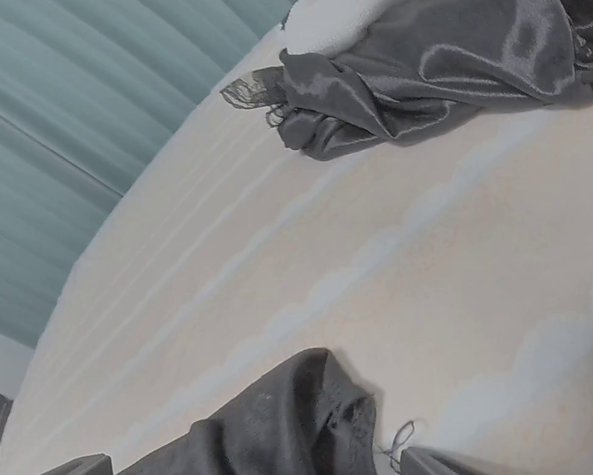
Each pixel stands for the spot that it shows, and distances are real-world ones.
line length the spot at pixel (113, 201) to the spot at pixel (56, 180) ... 0.32 m.
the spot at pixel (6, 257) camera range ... 1.45 m.
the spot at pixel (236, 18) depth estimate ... 1.22 m.
